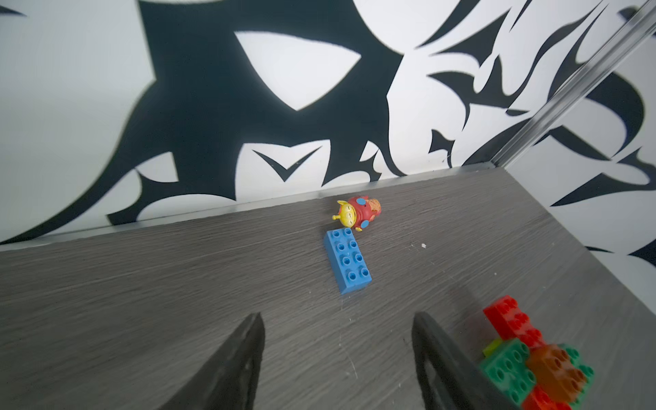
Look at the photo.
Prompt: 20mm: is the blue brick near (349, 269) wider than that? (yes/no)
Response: Yes.

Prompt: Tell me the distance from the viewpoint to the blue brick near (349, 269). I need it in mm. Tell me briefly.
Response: The blue brick near (349, 269) appears at a camera distance of 249mm.

